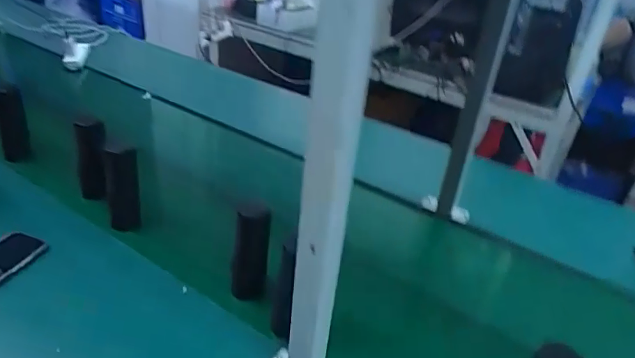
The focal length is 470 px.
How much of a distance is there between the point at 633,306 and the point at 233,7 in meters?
2.467

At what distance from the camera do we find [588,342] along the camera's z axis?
82.9cm

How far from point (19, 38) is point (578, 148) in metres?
2.651

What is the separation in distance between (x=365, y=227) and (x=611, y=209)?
0.671m

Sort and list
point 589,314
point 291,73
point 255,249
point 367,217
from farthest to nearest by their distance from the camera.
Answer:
point 291,73 → point 367,217 → point 589,314 → point 255,249

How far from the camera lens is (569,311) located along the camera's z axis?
840 mm

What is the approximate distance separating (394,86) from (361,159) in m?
0.627

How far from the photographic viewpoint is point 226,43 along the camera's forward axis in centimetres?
247.6

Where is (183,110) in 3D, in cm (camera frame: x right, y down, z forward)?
(-42.2, -21.6, 146.9)

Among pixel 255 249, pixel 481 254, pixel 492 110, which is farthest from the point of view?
pixel 492 110

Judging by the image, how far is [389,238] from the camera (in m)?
1.175

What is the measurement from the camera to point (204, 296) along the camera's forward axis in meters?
0.778

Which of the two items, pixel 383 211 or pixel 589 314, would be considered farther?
pixel 383 211

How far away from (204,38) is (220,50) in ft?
0.405

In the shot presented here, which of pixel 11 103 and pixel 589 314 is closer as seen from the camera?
pixel 589 314

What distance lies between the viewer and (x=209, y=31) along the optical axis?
251.5 cm

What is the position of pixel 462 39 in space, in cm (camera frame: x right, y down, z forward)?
(63.0, -60.2, 203.0)

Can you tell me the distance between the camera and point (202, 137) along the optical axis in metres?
1.492

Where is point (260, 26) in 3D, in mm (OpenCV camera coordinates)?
(-308, -831, 2555)

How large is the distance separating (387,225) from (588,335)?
0.477 m

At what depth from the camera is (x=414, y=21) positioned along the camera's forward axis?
1.830 meters

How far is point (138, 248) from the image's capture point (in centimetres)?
86.3
